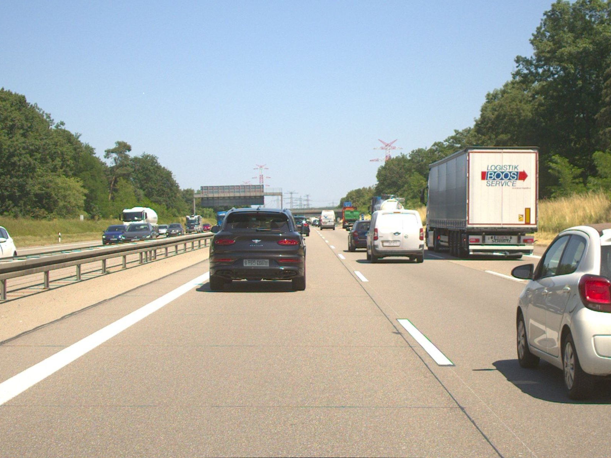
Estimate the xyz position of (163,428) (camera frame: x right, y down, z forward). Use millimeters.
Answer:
(-1021, 1428, 9422)

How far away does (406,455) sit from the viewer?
8453mm

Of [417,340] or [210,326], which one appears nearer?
[417,340]

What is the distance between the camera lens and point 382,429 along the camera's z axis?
9496 millimetres

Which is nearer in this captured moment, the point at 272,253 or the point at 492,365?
the point at 492,365

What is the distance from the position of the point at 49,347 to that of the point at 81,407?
5.07 m

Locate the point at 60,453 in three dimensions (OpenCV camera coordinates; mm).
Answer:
(-1584, 1441, 8451)

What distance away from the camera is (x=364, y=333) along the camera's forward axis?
1737 centimetres

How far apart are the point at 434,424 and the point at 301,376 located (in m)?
3.03

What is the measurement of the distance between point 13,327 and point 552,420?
10.1 meters

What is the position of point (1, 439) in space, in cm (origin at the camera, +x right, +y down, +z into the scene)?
(-209, 144, 899)

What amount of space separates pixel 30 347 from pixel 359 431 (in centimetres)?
705

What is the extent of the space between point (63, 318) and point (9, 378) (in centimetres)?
720

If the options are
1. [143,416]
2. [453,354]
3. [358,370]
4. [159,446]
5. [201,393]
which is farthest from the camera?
[453,354]

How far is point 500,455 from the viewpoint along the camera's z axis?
27.9ft

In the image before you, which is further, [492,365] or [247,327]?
[247,327]

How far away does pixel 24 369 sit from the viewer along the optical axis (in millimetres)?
13107

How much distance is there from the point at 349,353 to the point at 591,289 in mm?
4564

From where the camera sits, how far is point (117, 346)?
50.5ft

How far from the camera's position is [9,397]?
11.0m

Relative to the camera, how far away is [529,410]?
34.3ft

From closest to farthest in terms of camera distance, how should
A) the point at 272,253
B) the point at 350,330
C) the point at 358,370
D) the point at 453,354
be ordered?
the point at 358,370 < the point at 453,354 < the point at 350,330 < the point at 272,253

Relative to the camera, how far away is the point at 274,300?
24212 mm
